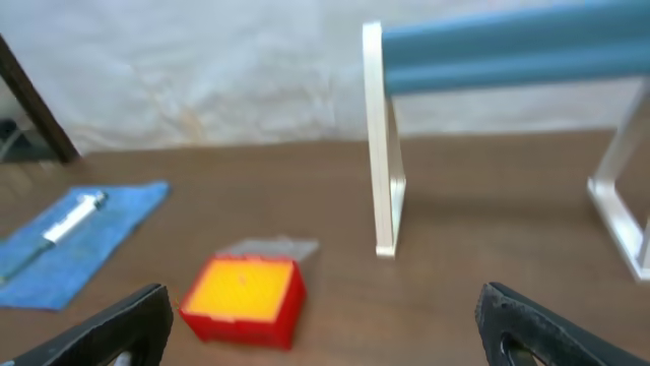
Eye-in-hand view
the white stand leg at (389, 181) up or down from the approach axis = Down.
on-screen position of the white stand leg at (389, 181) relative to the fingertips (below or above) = Above.
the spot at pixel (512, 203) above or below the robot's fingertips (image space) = Above.
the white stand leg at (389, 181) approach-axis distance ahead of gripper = 0.29 m.
